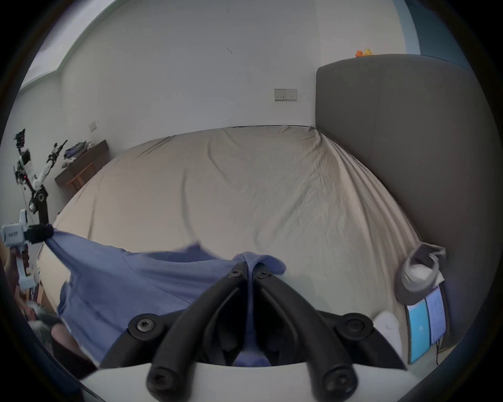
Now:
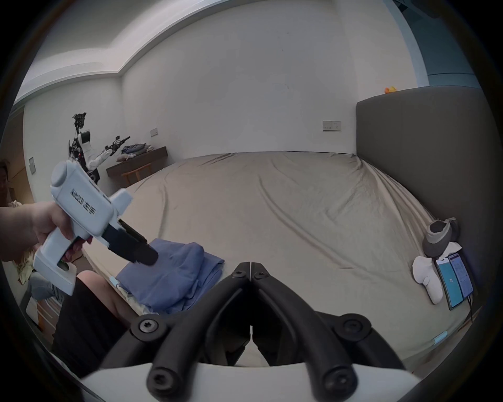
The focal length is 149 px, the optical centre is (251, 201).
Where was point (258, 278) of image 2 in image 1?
on the gripper
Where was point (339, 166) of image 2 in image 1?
[292, 146]
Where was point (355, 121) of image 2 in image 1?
[315, 89]
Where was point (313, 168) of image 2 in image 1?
[256, 150]
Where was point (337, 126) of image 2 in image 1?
[292, 94]
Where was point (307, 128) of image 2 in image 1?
[255, 99]
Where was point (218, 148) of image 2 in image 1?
[157, 132]
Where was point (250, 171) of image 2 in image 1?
[179, 164]
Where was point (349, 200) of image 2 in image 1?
[295, 207]
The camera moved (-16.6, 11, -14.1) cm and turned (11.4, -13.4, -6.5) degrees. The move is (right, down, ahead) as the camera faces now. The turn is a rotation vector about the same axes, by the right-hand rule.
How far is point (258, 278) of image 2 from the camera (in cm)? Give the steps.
Match in image 1: it moves with the camera, so can't triangulate
Estimated depth ≈ 8.0 cm
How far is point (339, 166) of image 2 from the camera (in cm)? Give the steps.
Match in image 1: (292, 146)
Lens distortion: too large to triangulate
Estimated depth ≈ 82.2 cm
